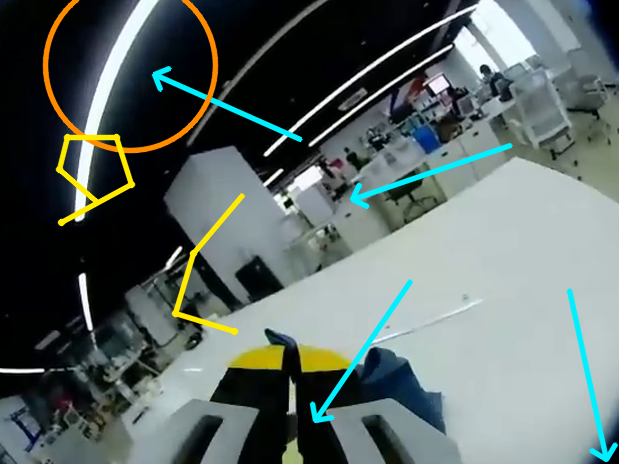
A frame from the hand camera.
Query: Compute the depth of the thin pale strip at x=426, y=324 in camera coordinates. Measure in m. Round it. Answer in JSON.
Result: {"result_m": 0.4}
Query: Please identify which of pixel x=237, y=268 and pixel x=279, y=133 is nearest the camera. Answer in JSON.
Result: {"result": "pixel x=237, y=268"}
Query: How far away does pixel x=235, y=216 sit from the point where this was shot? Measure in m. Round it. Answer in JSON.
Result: {"result_m": 3.0}
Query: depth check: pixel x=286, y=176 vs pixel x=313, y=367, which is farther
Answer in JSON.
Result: {"result": "pixel x=286, y=176"}
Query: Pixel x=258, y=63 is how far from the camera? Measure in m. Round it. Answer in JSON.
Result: {"result_m": 2.1}
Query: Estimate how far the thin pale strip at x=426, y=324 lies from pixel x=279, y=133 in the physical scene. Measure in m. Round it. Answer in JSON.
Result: {"result_m": 5.2}
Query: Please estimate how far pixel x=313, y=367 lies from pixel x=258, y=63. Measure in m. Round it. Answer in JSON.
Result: {"result_m": 2.9}
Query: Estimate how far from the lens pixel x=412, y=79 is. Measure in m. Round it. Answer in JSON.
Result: {"result_m": 5.3}
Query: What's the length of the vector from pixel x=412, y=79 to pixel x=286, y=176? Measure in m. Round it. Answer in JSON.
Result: {"result_m": 4.7}
